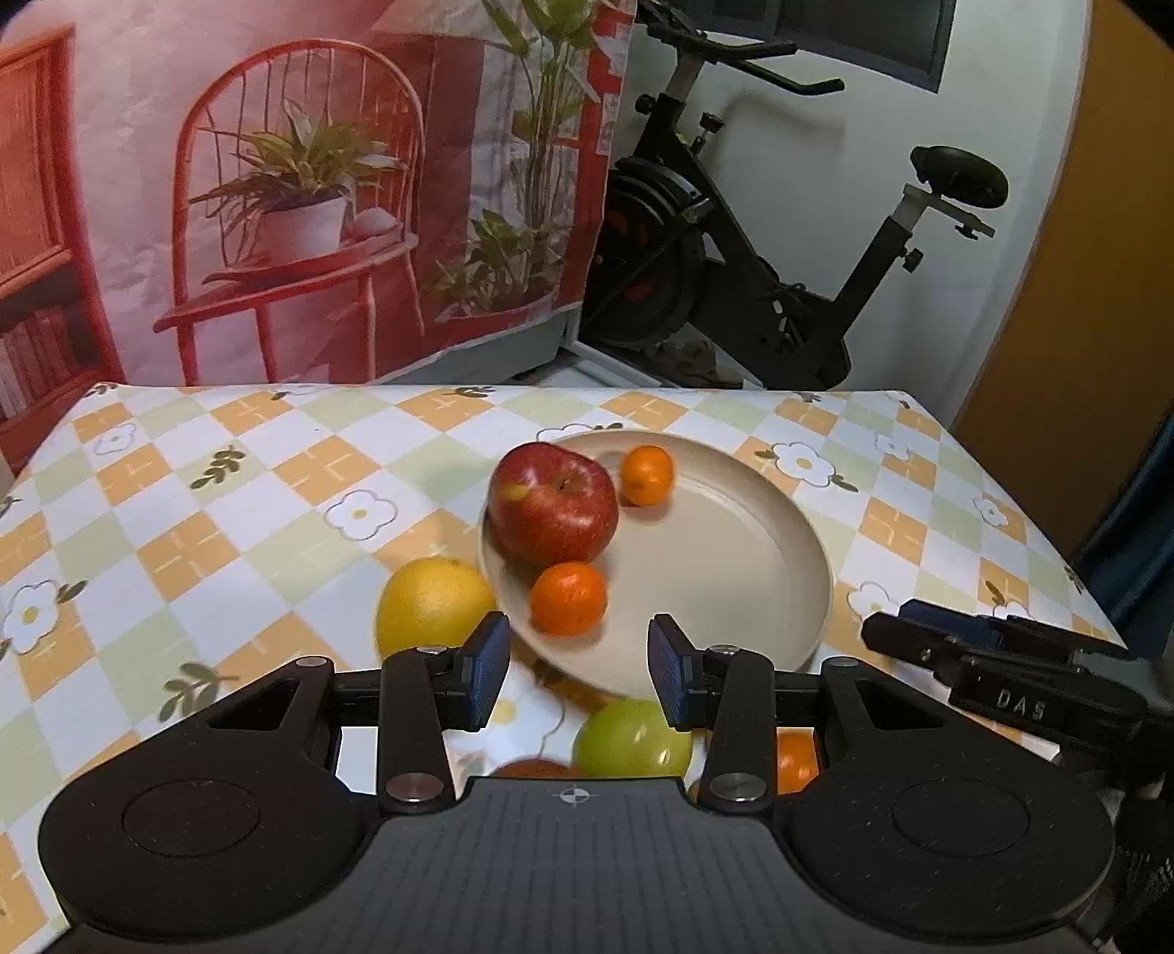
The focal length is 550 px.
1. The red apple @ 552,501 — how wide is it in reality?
About 0.064 meters.
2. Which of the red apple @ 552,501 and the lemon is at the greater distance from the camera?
The red apple.
